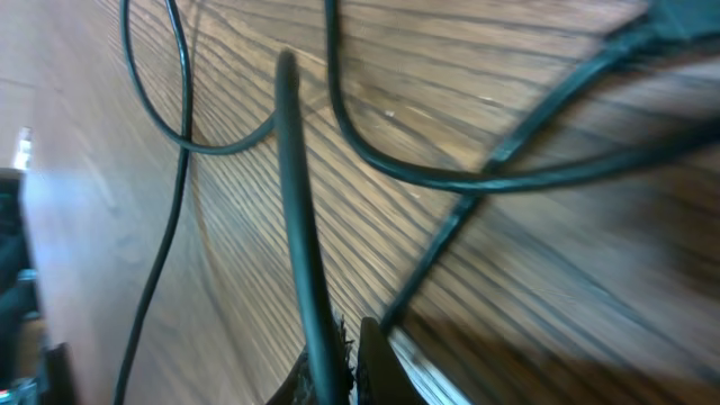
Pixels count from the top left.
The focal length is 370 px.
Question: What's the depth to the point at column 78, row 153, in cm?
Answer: 37

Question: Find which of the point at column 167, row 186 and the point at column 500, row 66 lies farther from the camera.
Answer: point at column 167, row 186

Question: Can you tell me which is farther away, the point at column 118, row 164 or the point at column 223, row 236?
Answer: point at column 118, row 164

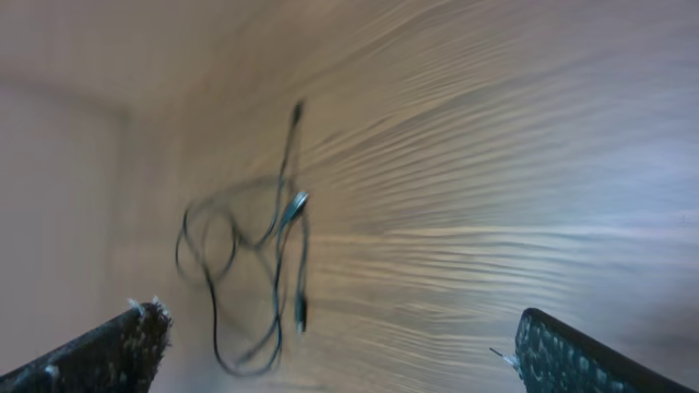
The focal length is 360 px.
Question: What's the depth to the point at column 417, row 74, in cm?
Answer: 36

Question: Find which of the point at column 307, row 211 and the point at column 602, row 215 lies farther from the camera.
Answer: point at column 307, row 211

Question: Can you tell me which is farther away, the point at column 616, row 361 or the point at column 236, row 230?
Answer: point at column 236, row 230

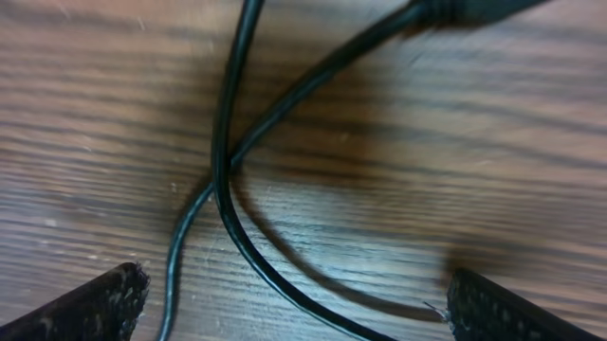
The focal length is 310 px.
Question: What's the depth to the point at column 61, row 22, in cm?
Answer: 9

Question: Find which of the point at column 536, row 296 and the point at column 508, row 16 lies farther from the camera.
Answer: point at column 536, row 296

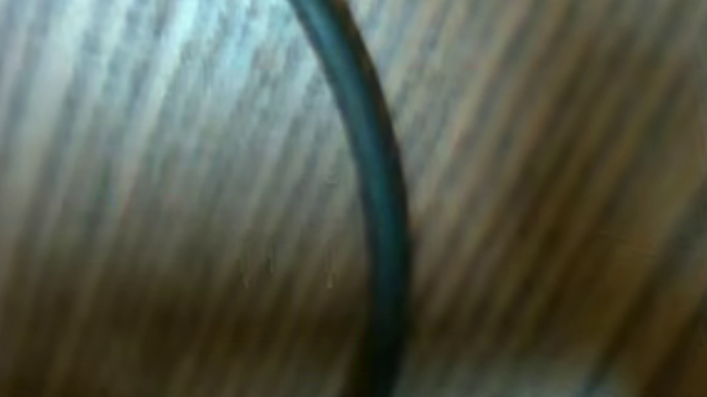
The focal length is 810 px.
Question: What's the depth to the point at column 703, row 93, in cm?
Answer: 8

